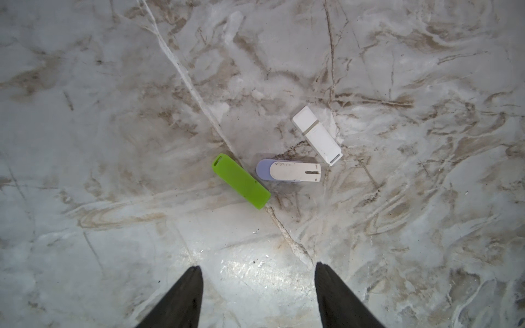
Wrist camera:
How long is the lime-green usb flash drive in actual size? approximately 58 millimetres
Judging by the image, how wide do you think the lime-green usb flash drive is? approximately 18 millimetres
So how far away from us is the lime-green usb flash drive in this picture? approximately 160 millimetres
